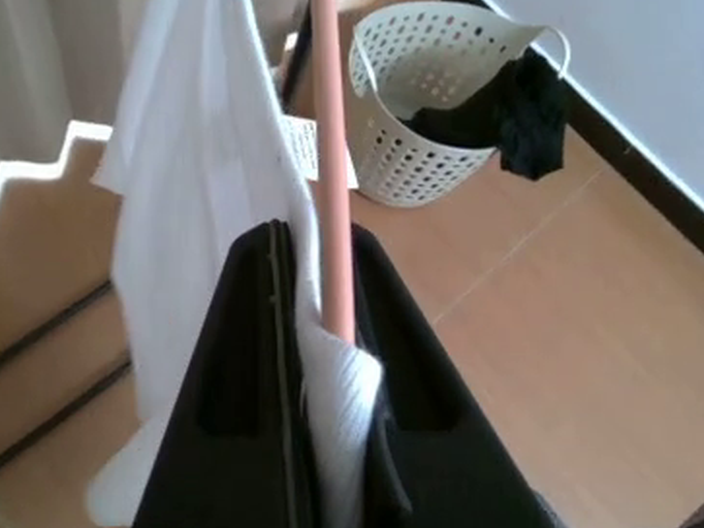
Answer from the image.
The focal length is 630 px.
What's the camera depth reading for the surface at 664,387?
[A] 5.0 feet
[B] 3.2 feet
[C] 7.9 feet
[D] 2.0 feet
=> [A]
What's the camera depth reading for the surface at 90,6?
[A] 3.1 feet
[B] 1.6 feet
=> [A]
What's the camera depth reading for the surface at 474,76?
[A] 4.9 feet
[B] 8.3 feet
=> [A]
What's the camera depth reading for the surface at 35,363?
[A] 3.8 feet
[B] 5.9 feet
=> [A]
What's the camera depth reading for the surface at 623,476?
[A] 4.6 feet
[B] 8.8 feet
=> [A]
What's the camera depth reading for the surface at 28,482?
[A] 5.9 feet
[B] 3.5 feet
=> [B]
